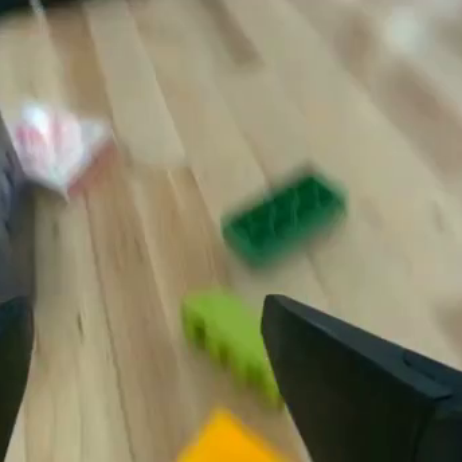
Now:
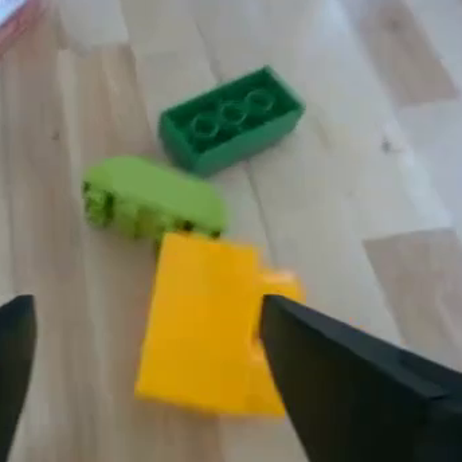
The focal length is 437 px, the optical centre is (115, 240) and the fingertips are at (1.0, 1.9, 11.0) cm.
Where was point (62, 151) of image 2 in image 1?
[144, 264]
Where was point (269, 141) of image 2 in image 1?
[322, 230]
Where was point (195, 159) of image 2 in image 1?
[258, 257]
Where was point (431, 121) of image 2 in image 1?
out of view
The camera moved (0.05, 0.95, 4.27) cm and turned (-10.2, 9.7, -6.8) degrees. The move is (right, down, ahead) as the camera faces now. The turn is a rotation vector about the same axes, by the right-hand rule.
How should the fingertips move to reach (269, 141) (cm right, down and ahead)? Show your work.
In image 1: (322, 230)
Lens distortion: small
Without the rotation = (322, 230) rotated by (10.2, -9.7, 6.8) degrees = (244, 174)
Parallax in y = 174 − 141 = 33 px
Pixels from centre = 174 − 240 = -66 px
Depth = (focal length × move down − pixels from centre × move ahead) ÷ parallax = (437 × 0.95 − (-66) × 4.27) ÷ 33 = (415.15 − (-281.82)) ÷ 33 = 696.97 ÷ 33 = 21.1 cm
Right of the camera = (x − centre x) × depth ÷ focal length = (269 − 115) × 21.1 ÷ 437 = 7.4 cm
Down from the camera = (y − centre y) × depth ÷ focal length = (141 − 240) × 21.1 ÷ 437 = -4.8 cm
Offset = (right, down, depth) − fingertips = (7.4, -4.8, 21.1) − (1.0, 1.9, 11.0) = (6.4, -6.7, 10.1) cm
If I closed now, would that point be between the fingertips? no
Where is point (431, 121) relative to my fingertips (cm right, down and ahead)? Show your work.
In image 1: out of view, so can't triangulate
Estimated depth ≈ 23.5 cm
Right of the camera ≈ 17.3 cm
Down from the camera ≈ -6.5 cm
Offset = (right, down, depth) − fingertips = (17.3, -6.5, 23.5) − (1.0, 1.9, 11.0) = (16.3, -8.4, 12.5) cm
If I closed now, would that point be between the fingertips? no
